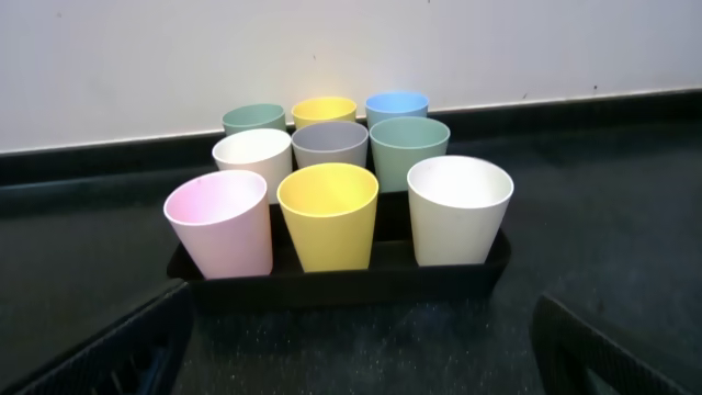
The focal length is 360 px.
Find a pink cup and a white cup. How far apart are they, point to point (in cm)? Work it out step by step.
Pink cup: at (215, 207), depth ≈ 29.1 cm
White cup: at (462, 188), depth ≈ 29.0 cm
Offset across the image ≈ 20.2 cm
Depth offset = 29.1 - 29.0 = 0.1 cm
Total distance = sqrt(offset across the image^2 + depth offset^2) = sqrt(20.2^2 + 0.1^2) = 20.2 cm
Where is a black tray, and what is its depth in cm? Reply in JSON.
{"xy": [393, 281], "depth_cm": 26.9}
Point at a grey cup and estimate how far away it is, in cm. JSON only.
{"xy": [327, 142], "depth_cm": 36.9}
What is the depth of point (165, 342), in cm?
8.4
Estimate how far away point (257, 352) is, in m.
0.25
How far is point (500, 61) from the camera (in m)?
0.45
